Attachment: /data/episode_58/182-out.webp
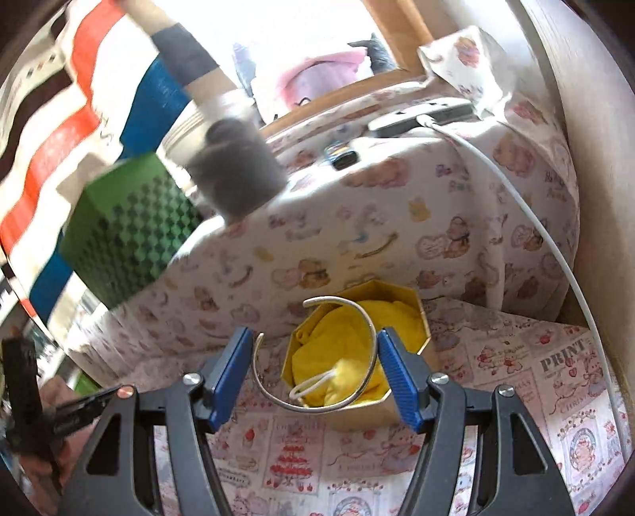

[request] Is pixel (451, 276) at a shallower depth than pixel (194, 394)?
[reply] no
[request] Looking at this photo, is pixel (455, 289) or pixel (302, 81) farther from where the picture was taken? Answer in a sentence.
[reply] Pixel (302, 81) lies farther out.
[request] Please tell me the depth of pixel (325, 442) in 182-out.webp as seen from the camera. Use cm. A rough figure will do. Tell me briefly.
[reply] 16 cm, roughly.
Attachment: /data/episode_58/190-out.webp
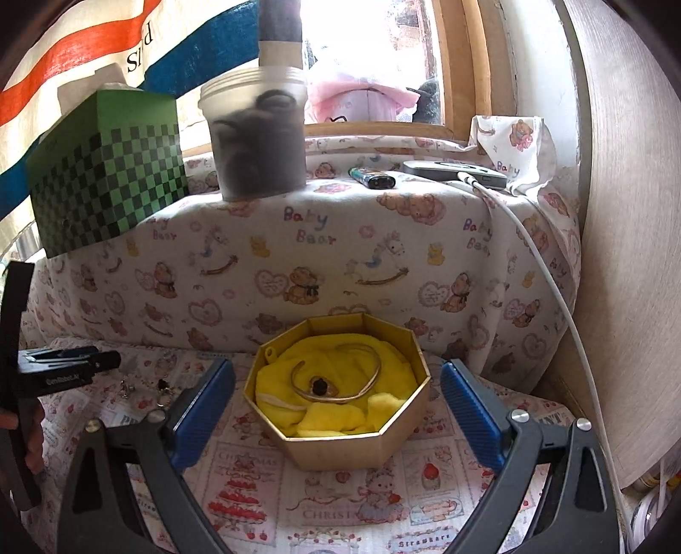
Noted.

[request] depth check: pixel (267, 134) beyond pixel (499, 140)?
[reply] no
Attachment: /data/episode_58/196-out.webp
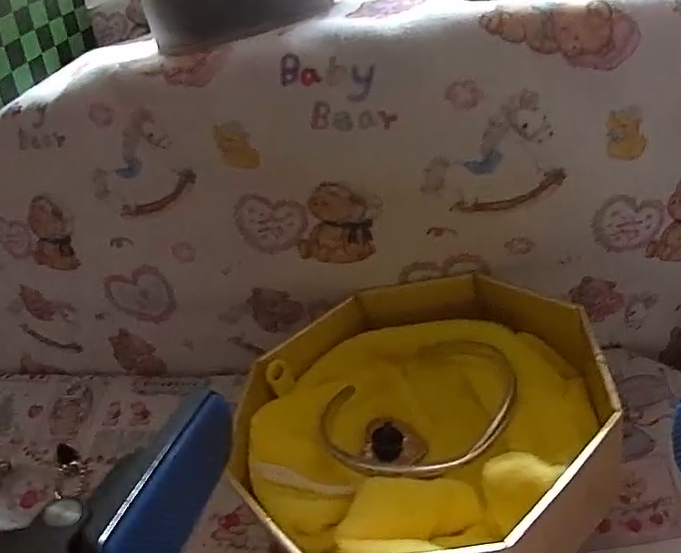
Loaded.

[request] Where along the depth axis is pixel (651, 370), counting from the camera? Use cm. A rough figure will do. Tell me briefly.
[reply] 21 cm.
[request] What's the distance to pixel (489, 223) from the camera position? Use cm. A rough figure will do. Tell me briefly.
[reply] Depth: 19 cm.
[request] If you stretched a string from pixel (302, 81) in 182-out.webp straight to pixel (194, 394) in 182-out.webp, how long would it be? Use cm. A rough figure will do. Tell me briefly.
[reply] 37 cm
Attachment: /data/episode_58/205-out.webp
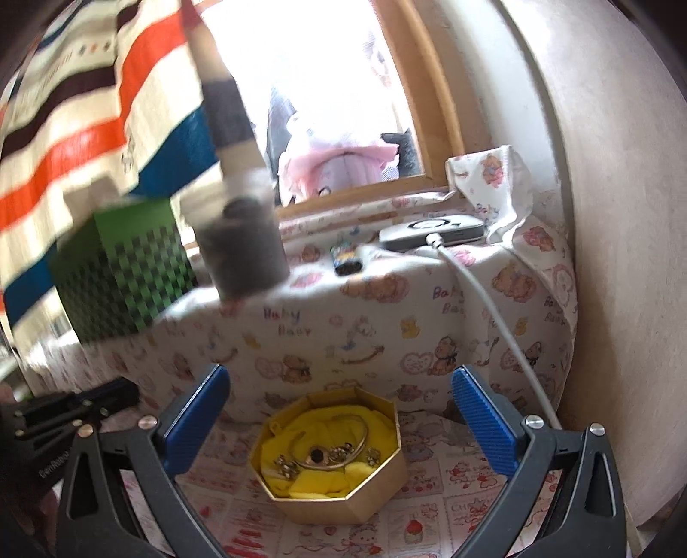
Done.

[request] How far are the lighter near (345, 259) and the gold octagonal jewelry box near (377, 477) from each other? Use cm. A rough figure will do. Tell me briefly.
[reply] 16 cm
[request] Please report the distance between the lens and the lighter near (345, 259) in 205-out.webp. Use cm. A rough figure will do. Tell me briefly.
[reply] 22 cm, roughly.
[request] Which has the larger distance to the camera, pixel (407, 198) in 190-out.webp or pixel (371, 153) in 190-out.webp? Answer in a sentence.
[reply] That's pixel (371, 153) in 190-out.webp.
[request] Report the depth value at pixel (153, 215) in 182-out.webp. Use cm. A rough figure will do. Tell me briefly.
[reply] Depth: 23 cm.
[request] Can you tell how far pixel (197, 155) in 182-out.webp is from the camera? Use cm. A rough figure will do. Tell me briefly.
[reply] Approximately 17 cm.
